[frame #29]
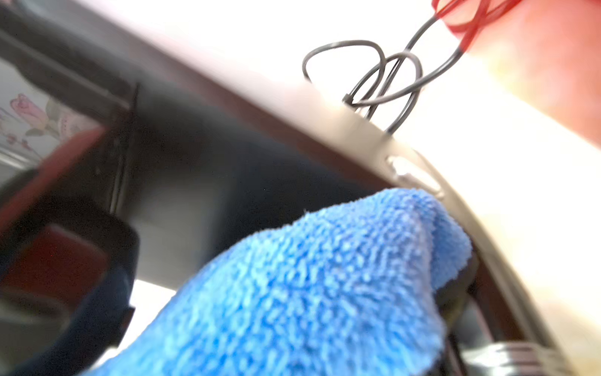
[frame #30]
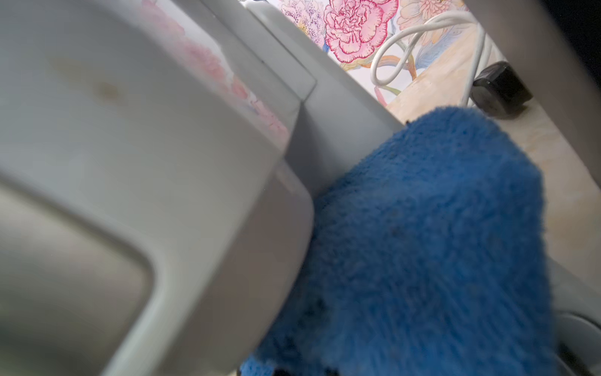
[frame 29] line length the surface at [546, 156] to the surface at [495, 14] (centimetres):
11.6
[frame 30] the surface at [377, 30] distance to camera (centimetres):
46.6
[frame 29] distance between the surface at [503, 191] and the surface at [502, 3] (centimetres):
13.2
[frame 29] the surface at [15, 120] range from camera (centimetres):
7.2
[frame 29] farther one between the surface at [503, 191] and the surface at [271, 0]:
surface at [271, 0]
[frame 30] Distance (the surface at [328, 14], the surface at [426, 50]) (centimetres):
19.4
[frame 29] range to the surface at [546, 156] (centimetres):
10.8
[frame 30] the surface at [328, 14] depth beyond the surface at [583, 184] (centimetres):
34.1
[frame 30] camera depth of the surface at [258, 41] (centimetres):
9.5
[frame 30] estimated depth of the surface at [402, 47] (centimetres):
47.0
